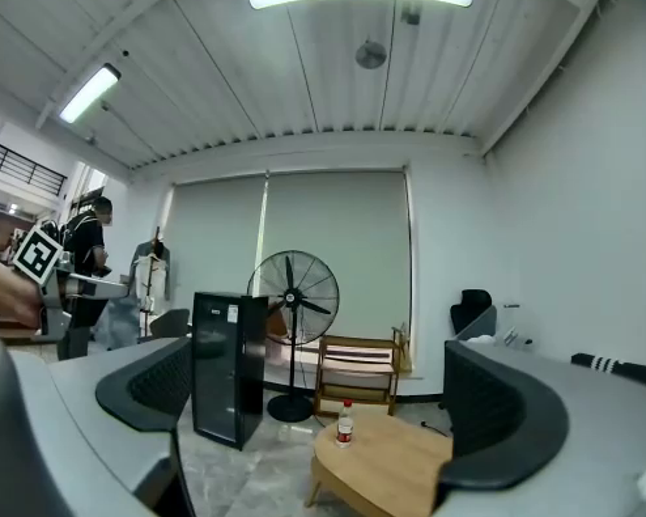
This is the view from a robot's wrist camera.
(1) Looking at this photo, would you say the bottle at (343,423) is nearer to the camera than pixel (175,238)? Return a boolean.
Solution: True
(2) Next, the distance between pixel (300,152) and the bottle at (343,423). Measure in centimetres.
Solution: About 239.9 cm
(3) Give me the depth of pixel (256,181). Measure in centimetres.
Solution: About 243.2 cm
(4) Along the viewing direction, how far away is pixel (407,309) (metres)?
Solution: About 1.945 m
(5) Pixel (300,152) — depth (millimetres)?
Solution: About 2119 mm
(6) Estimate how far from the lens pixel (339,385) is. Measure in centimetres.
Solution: About 173.9 cm
